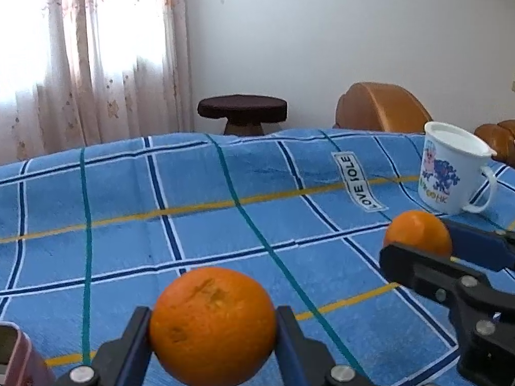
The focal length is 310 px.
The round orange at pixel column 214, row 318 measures forty-three millimetres across.
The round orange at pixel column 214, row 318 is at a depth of ninety-seven millimetres.
